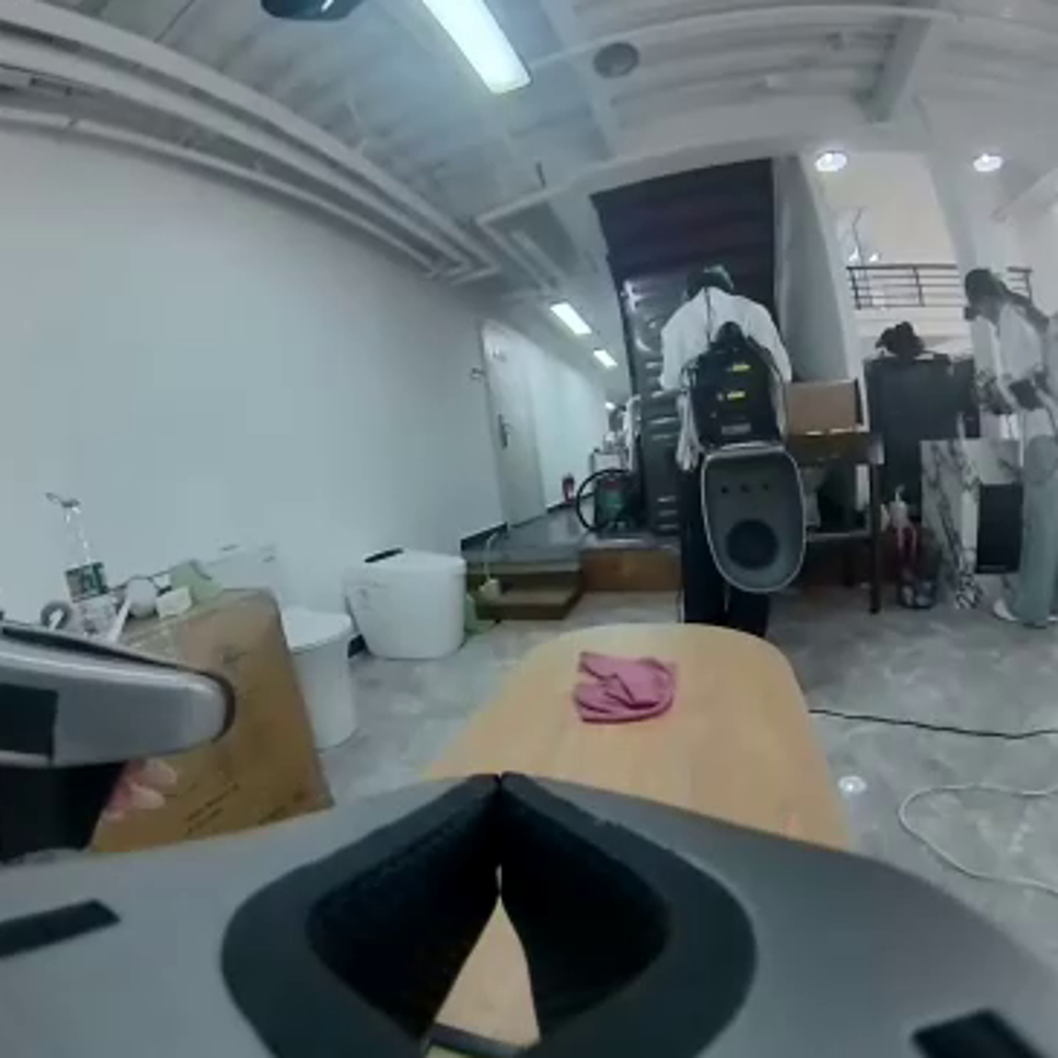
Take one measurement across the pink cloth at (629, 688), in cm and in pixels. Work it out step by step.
True size ≈ 15.8 cm
Opposite edges: (575, 688), (676, 688)
Size in the image = 676 - 575 = 101 px
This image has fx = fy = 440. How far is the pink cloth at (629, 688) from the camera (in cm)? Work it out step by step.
Distance from the camera = focal length × true size / size in the image = 440 × 15.8 / 101 = 68.8 cm
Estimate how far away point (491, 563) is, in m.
2.887
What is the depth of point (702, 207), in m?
2.273
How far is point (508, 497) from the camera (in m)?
4.007
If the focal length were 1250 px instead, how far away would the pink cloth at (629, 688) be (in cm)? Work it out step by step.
Distance from the camera = focal length × true size / size in the image = 1250 × 15.8 / 101 = 195.5 cm
